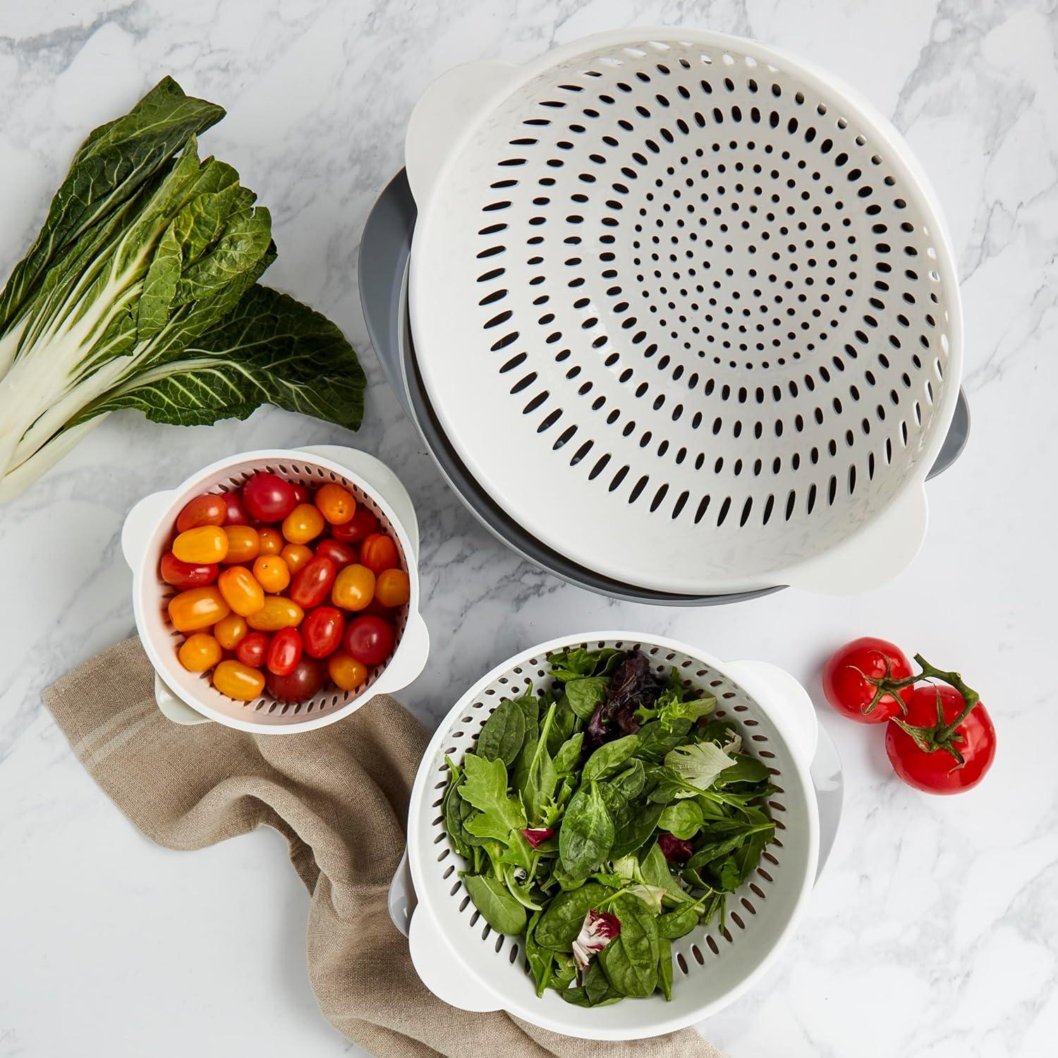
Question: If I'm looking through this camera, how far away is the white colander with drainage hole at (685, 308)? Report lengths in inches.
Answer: Roughly 27.1 inches

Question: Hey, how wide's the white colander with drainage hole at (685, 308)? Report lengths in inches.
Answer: Roughly 10.0 inches

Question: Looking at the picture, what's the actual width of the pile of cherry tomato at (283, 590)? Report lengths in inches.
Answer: Roughly 5.0 inches

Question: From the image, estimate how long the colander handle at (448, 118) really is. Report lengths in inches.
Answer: Roughly 2.4 inches

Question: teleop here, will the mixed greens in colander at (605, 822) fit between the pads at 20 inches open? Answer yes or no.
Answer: Yes

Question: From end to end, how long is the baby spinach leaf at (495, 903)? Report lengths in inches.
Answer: Roughly 1.6 inches

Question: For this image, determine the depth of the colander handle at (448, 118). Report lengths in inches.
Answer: Roughly 24.4 inches

